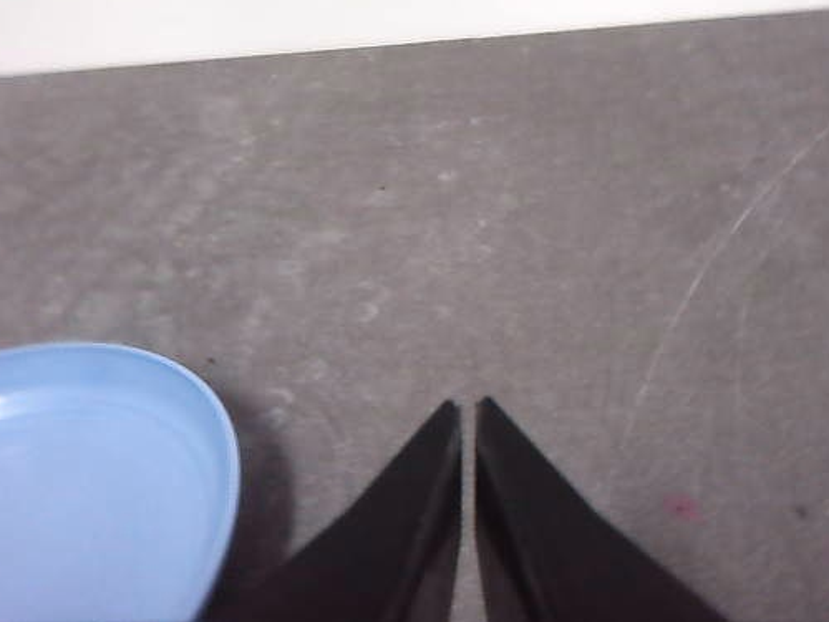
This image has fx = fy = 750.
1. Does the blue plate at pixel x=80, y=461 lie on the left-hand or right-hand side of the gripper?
Going by the photo, left.
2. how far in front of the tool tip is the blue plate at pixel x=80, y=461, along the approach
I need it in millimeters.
About 134 mm along the axis.
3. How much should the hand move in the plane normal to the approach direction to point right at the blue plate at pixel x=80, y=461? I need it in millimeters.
It's 147 mm to the left and 109 mm down in the gripper's frame.
